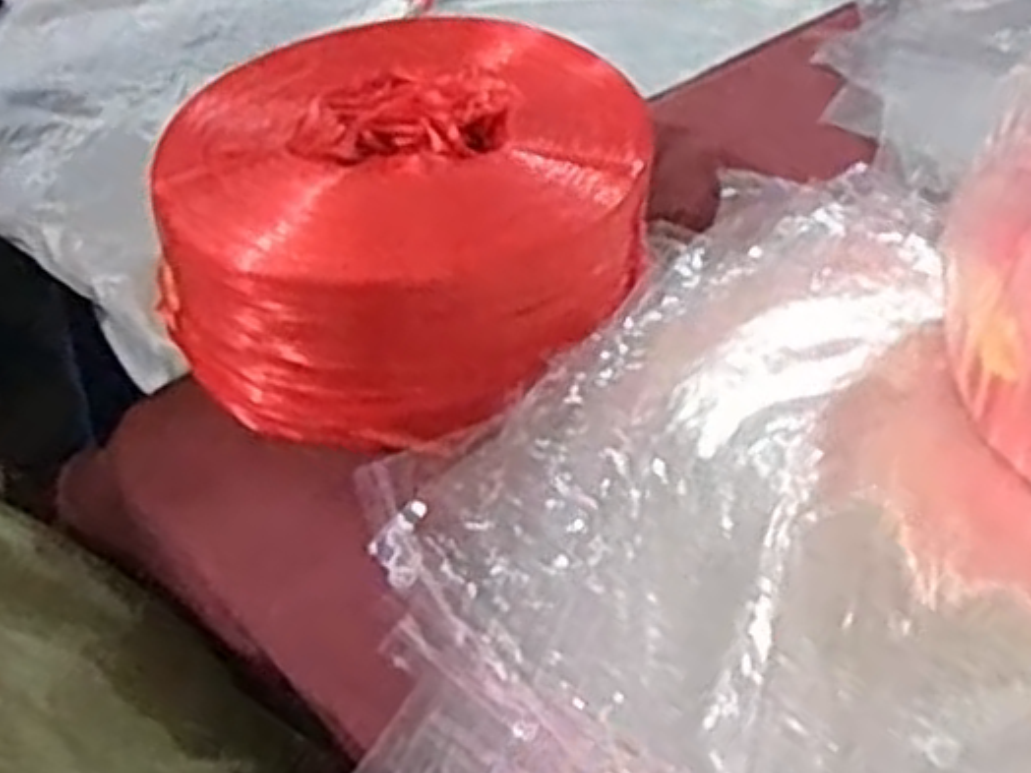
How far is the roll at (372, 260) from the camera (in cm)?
76.8
